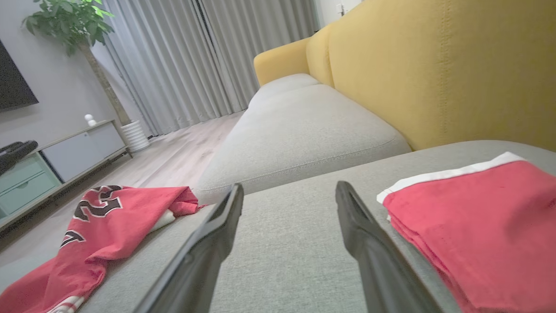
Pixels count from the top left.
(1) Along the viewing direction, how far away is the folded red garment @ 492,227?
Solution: 15.4 cm
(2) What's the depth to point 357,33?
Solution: 81.8 cm
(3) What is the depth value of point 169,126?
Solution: 375.3 cm
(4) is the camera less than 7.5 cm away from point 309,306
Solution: no
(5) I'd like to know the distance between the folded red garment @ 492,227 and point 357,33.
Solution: 82.9 cm
